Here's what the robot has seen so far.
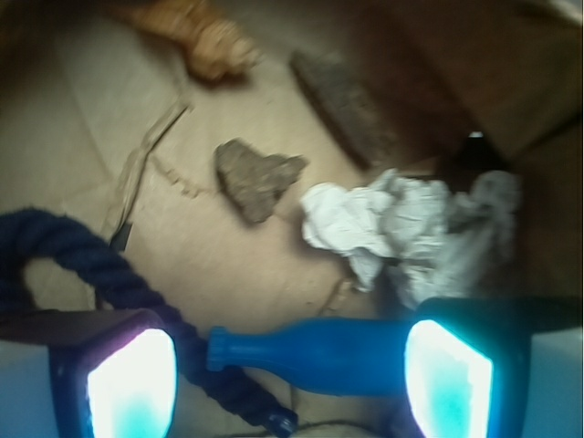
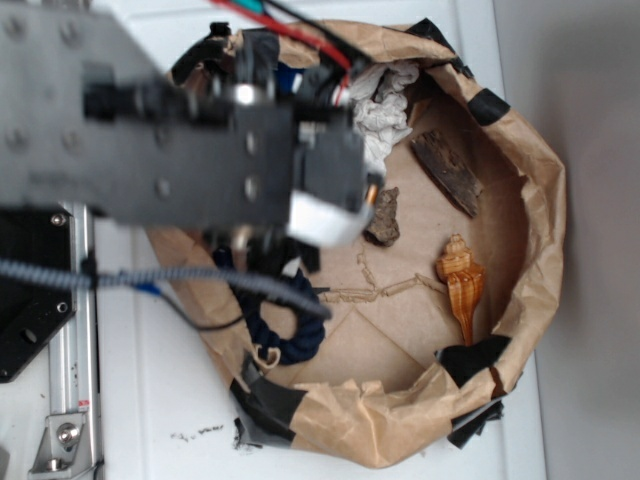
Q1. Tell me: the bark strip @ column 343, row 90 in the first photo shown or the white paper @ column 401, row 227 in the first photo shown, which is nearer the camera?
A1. white paper

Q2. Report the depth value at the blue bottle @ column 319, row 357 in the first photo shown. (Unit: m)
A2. 0.120

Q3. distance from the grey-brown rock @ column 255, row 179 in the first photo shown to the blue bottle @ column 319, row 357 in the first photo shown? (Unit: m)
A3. 0.077

